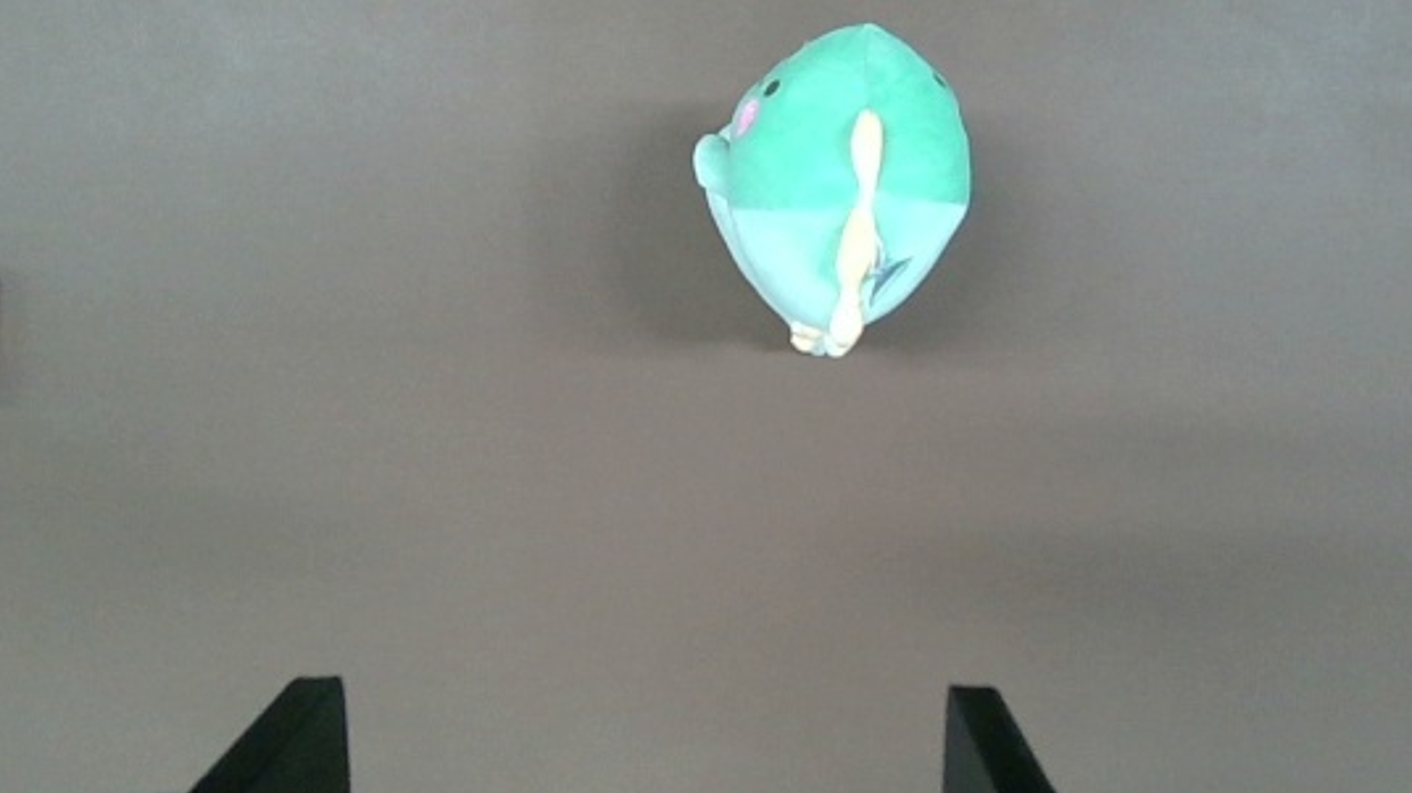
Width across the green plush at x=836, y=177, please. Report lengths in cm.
around 11.5 cm
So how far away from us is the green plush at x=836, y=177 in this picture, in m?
around 0.398 m
